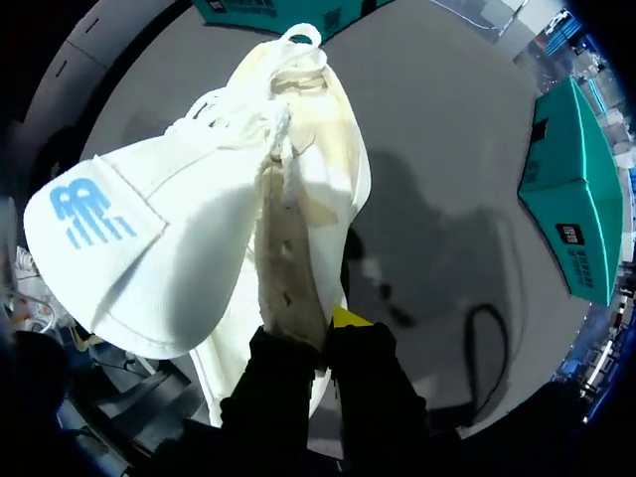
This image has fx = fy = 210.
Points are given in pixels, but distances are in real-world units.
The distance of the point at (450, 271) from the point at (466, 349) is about 14.1 centimeters.
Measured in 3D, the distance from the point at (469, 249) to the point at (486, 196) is 8.1 centimeters.
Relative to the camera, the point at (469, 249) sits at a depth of 23.1 centimeters.
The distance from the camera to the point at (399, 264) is 24.0 centimeters.
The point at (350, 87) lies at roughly 24.5 centimeters from the camera.
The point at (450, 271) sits 23.3 centimeters from the camera.
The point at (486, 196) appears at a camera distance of 22.8 centimeters.
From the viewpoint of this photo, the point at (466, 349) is 22.8 centimeters away.
